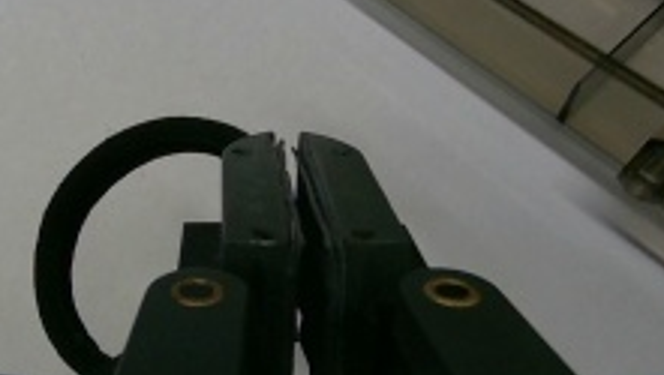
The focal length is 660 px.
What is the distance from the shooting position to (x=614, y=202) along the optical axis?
0.16 m

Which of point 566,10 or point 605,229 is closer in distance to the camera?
point 605,229

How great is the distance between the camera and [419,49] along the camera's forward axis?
7.23 inches

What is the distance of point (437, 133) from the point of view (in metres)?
0.17

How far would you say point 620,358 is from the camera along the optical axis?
0.484 ft

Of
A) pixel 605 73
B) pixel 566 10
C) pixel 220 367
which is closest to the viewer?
pixel 220 367

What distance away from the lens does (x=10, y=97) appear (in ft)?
0.59

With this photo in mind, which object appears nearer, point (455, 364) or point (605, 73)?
point (455, 364)

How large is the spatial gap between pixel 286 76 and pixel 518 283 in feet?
0.26

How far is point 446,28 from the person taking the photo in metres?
0.18

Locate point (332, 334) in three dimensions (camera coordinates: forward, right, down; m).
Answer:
(0.078, 0.000, 0.017)

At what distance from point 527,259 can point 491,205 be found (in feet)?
0.05

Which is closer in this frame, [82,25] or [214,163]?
[214,163]

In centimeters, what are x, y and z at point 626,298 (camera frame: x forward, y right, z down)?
(15.3, 6.2, 2.3)

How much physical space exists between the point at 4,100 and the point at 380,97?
0.356 ft

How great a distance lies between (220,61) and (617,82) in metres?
0.10

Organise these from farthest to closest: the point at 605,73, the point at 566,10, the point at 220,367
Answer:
the point at 566,10
the point at 605,73
the point at 220,367

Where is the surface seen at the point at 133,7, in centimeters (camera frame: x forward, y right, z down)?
(19.4, -6.1, -5.6)

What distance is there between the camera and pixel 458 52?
7.19 inches

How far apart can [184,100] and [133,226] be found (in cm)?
3.9

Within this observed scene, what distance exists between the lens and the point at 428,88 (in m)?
0.18

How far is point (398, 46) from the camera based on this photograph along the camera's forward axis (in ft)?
0.60

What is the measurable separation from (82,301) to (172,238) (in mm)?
26
